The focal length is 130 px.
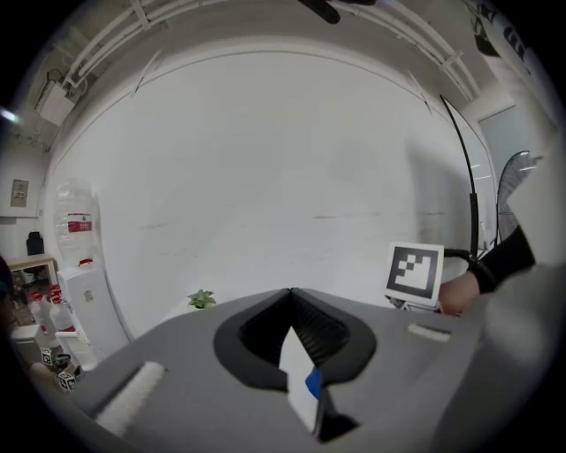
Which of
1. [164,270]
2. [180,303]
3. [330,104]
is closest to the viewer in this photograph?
[180,303]

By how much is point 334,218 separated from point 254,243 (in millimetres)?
321

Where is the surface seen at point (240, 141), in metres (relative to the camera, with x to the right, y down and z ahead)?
(-0.175, -0.334, 0.464)

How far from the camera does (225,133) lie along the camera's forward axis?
0.458 metres

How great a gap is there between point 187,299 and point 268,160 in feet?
2.112

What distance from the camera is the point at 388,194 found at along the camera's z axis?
0.524 m

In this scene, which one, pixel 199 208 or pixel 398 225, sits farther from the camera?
pixel 398 225

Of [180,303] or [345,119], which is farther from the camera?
[345,119]

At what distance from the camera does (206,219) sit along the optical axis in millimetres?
459

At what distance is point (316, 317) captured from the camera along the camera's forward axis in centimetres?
7.4

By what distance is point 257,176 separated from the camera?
1.551ft

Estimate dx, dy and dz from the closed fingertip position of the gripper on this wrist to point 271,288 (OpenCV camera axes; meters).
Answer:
(-0.058, 0.192, 0.371)

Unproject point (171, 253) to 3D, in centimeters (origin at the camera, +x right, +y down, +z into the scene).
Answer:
(-46.4, 11.7, 44.5)

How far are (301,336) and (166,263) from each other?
0.622m

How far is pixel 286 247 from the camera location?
0.487 metres

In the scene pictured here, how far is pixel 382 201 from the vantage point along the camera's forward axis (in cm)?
52.1

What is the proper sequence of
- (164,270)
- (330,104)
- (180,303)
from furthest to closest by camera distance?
(330,104)
(164,270)
(180,303)

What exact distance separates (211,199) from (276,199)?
0.244 m

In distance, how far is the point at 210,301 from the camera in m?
0.359

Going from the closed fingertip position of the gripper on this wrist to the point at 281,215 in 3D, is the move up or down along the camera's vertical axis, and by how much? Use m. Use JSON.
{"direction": "up", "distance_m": 0.089}

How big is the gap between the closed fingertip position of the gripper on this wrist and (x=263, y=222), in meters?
0.382

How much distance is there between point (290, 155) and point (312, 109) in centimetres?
27.8

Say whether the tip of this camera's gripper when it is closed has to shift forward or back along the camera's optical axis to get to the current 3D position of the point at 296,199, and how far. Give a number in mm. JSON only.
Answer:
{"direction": "forward", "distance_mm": 377}

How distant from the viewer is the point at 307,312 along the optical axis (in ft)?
0.275

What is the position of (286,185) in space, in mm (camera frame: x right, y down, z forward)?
(7, -148, 482)

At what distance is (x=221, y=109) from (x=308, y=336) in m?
0.771
